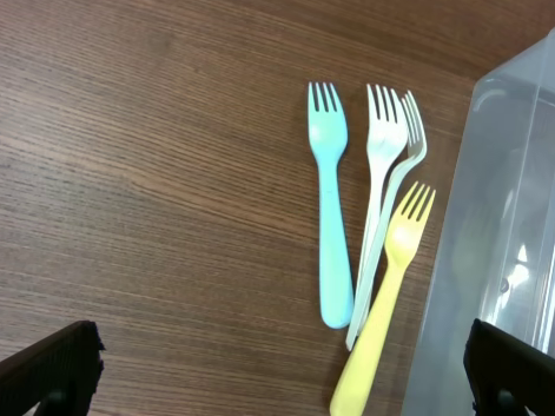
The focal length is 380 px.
For the fingertips to be even with the blue fork at (326, 121), the arm must advance 17.0 centimeters.
With respect to the fingers, the yellow fork at (410, 213) is located on the right.
Relative to where the gripper currently aims, the blue fork at (326, 121) lies 2.7 centimeters to the right and 1.3 centimeters up.
In this image, the white fork at (416, 144) sits on the gripper's right.
Depth-wise, along the approach, the yellow fork at (410, 213) lies in front of the fingers by 15.8 centimeters.
Along the camera's viewing axis, the white fork at (416, 144) is 25.2 centimeters out.
